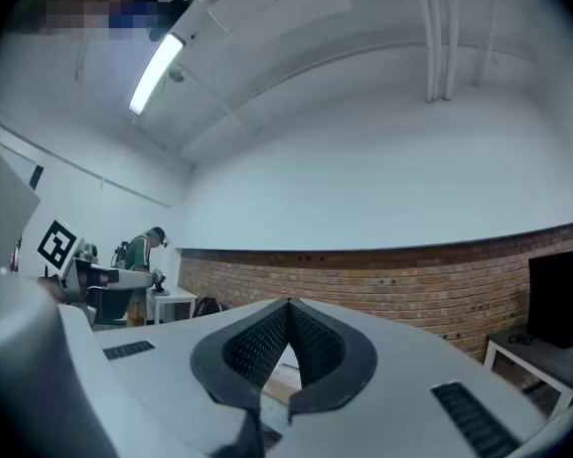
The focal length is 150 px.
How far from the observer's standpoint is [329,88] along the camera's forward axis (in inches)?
50.71

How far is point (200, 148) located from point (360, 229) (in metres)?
2.882

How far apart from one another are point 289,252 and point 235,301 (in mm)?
861

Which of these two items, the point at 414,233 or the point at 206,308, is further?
the point at 206,308

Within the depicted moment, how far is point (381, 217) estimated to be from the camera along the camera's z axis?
37.55 inches

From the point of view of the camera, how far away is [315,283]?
3.943 feet

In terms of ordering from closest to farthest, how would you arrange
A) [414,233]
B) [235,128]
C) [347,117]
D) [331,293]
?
[414,233] → [331,293] → [347,117] → [235,128]

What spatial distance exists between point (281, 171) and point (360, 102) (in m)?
1.194

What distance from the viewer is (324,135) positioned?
4.481 ft

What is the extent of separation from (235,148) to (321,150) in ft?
4.940

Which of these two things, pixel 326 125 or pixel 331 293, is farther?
pixel 326 125

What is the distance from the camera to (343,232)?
106.6 centimetres

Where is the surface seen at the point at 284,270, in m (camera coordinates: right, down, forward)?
(-0.020, 0.380, 1.377)

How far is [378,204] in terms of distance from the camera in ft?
3.225

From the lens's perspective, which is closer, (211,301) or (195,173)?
(211,301)

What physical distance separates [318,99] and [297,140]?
630 millimetres

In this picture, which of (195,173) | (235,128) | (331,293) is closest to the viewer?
(331,293)

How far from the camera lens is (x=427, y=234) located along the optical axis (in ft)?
2.534

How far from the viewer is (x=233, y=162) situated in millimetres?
2054

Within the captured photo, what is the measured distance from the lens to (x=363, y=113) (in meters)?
1.203

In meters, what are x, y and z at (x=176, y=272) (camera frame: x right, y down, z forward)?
(-1.972, 0.792, 2.383)

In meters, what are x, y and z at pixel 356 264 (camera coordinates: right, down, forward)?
(0.533, 0.273, 1.078)

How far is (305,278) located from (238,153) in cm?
194.4
